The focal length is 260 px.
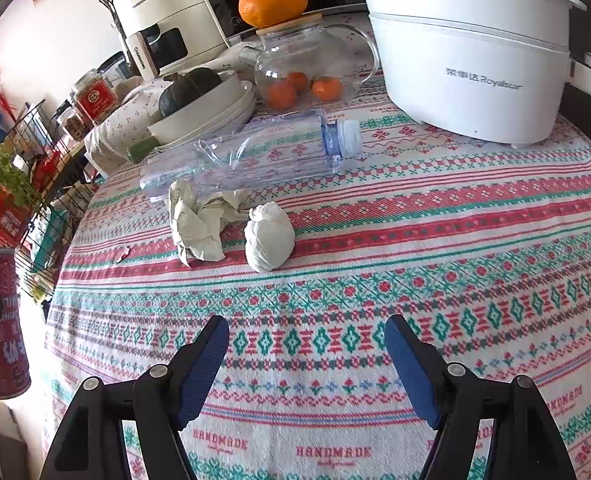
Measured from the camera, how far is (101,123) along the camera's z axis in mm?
479

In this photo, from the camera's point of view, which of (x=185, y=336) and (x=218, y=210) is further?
(x=218, y=210)

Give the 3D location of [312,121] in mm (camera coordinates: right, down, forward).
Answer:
(13, -96, 193)

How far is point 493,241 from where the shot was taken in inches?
5.51

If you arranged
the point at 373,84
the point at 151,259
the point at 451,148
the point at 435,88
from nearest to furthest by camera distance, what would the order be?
the point at 435,88 → the point at 451,148 → the point at 151,259 → the point at 373,84

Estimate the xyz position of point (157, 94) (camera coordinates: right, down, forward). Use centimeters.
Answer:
(-28.8, -30.3, 41.9)

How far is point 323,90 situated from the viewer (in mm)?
299

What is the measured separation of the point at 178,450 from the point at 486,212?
0.707ft

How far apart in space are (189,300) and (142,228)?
14.5cm

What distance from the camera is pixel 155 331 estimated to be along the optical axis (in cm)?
18.2

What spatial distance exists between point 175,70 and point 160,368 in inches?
22.08

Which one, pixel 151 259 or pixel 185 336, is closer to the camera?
pixel 185 336

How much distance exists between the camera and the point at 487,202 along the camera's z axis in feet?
0.517

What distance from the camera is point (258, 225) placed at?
0.556 ft

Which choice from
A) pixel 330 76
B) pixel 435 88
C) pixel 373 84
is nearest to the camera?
pixel 435 88

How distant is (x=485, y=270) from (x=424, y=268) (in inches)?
1.66

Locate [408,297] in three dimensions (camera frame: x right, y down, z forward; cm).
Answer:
(6.8, 3.4, 14.3)

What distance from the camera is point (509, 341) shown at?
0.336 feet

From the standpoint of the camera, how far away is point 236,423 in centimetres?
12.5

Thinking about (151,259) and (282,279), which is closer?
(282,279)

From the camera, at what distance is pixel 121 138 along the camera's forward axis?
47.5cm

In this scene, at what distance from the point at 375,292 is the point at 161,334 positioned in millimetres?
166

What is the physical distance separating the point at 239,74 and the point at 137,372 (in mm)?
447
